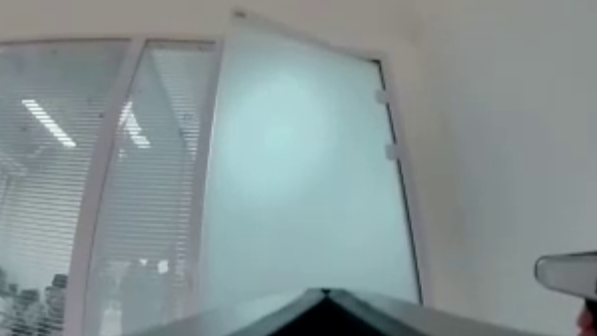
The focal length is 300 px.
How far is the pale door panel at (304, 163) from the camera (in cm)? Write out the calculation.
Physical span: about 88.0 cm
Edge pixels: (208, 166), (396, 161)
Span in pixels = sqrt((396 - 208)^2 + (166 - 161)^2) = 188 px
Depth = focal length * physical span / span in pixels = 300 * 88.0 / 188 = 140.4 cm
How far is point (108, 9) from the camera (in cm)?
148.8
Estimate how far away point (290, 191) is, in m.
1.283
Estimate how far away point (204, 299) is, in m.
1.005
